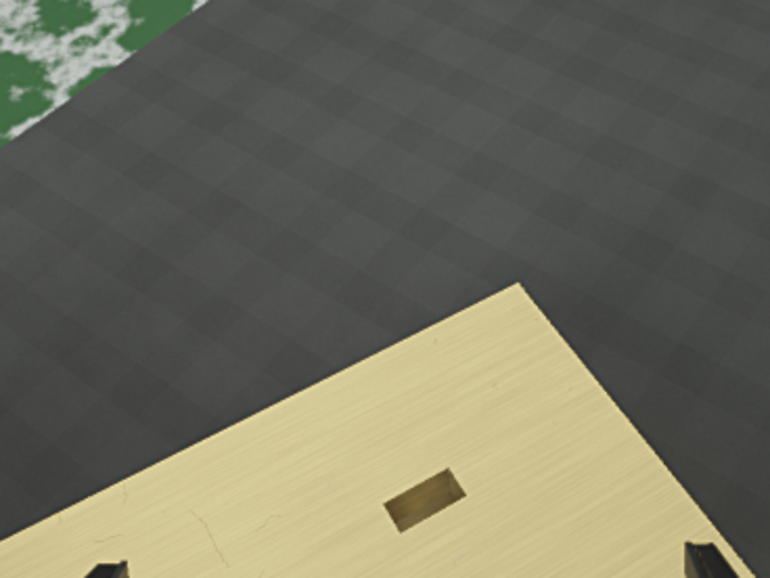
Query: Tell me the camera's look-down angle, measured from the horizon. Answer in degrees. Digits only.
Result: 52
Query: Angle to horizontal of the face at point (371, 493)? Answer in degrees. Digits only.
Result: 1
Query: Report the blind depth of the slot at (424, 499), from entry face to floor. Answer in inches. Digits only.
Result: 0.4
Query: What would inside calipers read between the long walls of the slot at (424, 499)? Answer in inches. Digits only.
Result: 0.3
